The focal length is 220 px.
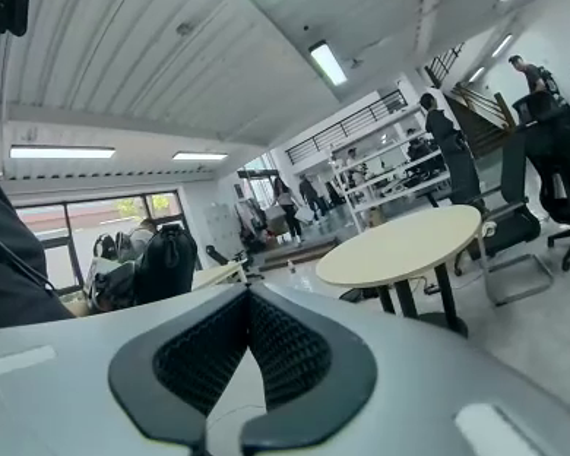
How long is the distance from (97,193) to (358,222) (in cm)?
497.6

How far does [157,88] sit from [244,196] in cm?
432.6

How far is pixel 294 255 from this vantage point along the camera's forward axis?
199.90 inches

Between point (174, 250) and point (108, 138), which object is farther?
point (108, 138)

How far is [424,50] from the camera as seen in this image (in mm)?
2925

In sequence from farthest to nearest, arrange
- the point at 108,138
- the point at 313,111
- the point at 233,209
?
the point at 233,209
the point at 313,111
the point at 108,138

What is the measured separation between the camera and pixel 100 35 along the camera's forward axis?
89.0cm

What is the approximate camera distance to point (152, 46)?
126.0 centimetres

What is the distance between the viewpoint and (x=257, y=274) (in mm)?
5095

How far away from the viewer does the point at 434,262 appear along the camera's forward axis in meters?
0.89

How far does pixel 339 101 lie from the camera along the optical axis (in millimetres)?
4134

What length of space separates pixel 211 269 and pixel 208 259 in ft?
7.49

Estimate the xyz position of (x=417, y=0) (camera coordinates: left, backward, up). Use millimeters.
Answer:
(-1925, -1781, 2776)

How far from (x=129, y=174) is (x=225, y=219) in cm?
248.0

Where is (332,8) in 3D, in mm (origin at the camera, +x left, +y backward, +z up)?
(-616, -1627, 2249)

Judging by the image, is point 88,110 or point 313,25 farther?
point 313,25

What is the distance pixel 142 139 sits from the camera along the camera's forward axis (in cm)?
267.9

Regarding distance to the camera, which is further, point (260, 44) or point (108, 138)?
point (108, 138)

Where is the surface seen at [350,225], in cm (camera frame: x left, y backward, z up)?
(-142.5, -490.9, 2.4)

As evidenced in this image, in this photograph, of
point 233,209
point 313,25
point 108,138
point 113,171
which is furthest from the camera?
point 233,209

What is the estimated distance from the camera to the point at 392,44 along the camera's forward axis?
2.76 meters

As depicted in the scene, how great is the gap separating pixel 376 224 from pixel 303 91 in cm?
265.6

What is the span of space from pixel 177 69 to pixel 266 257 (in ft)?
15.35
